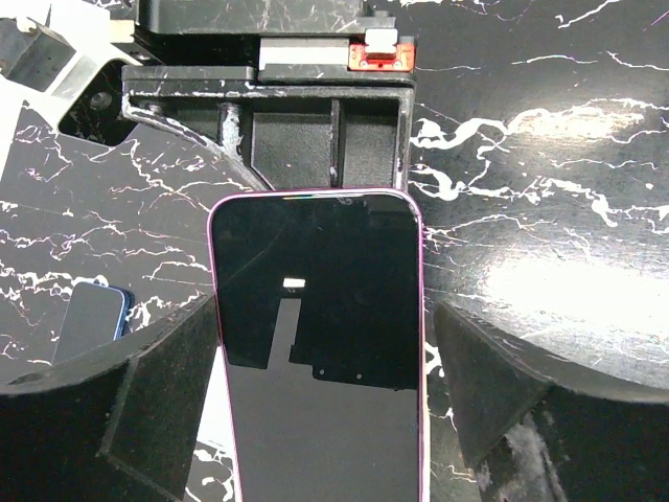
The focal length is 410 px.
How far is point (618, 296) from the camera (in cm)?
25.5
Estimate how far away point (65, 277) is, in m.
0.42
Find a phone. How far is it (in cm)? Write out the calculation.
Position in the image: (317, 269)
Endpoints: (224, 351), (422, 344)
Size in the image = √((422 - 224)² + (351 - 344)²) = 198 px
Physical size ≈ 6.6 cm
Distance = focal length · physical size / size in the image = 410 · 6.6 / 198 = 13.7 cm
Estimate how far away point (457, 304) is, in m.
0.29
